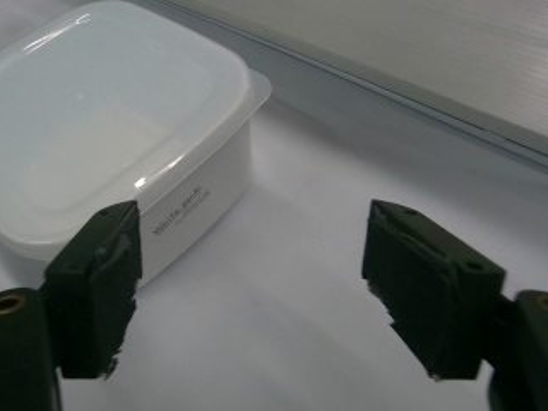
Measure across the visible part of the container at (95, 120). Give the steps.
Actual size ≈ 12.9 cm
Edge pixels: (37, 30), (194, 241)
Size in pixels = sqrt((194 - 37)^2 + (241 - 30)^2) = 263 px
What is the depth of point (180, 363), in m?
0.16
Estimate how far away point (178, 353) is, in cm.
15.8
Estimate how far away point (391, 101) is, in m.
0.21
